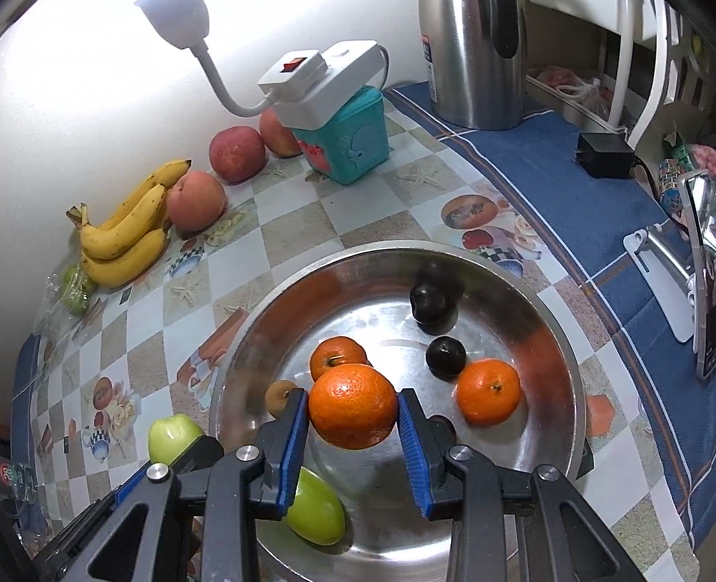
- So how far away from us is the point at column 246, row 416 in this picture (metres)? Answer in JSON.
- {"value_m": 0.187}
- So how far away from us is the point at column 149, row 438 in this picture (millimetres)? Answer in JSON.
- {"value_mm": 121}
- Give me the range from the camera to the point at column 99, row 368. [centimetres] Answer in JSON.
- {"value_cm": 26.5}
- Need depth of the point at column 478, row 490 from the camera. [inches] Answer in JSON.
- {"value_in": 2.3}
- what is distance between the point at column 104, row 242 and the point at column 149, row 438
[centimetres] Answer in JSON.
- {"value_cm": 30.5}
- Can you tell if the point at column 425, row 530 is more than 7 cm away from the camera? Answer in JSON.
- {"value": true}
